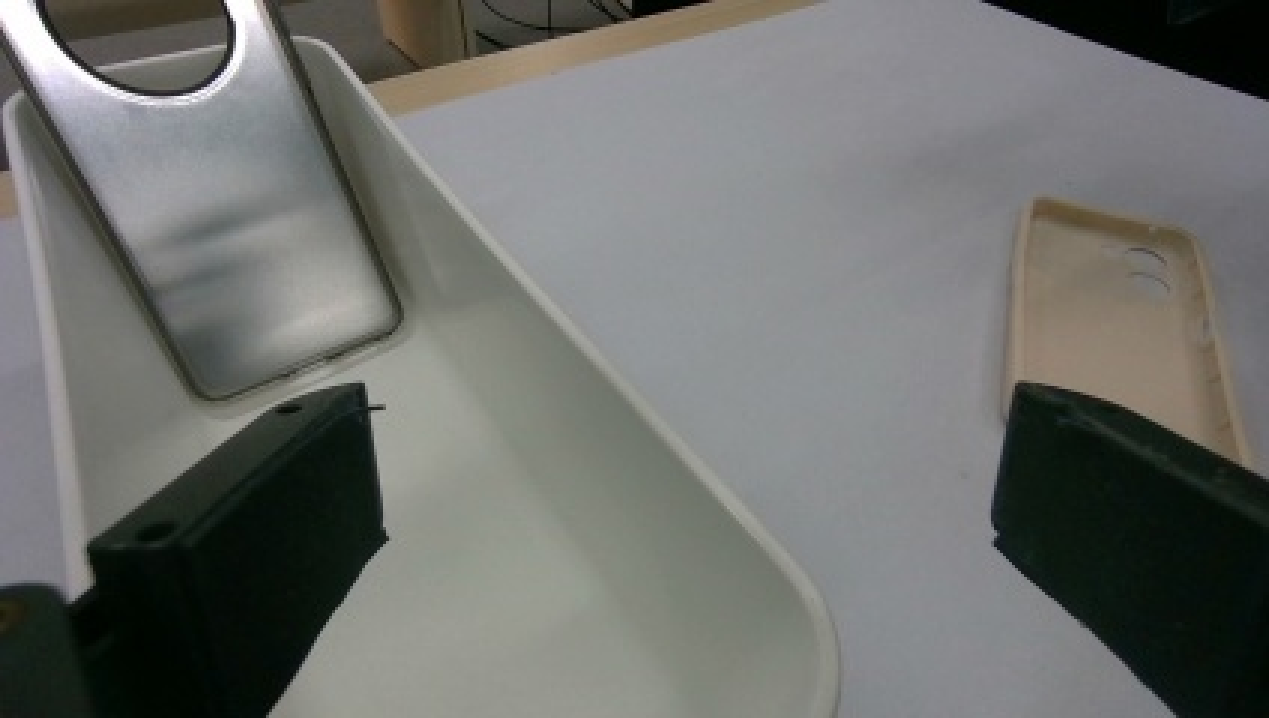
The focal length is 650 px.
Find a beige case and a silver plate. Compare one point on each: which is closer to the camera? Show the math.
Beige case: pixel (1111, 312), depth ~ 30.0 cm
Silver plate: pixel (205, 163), depth ~ 22.3 cm
Depths: 22.3 < 30.0
Answer: silver plate
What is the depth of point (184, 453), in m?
0.199
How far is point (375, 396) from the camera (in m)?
0.245
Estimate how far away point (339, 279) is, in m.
0.250
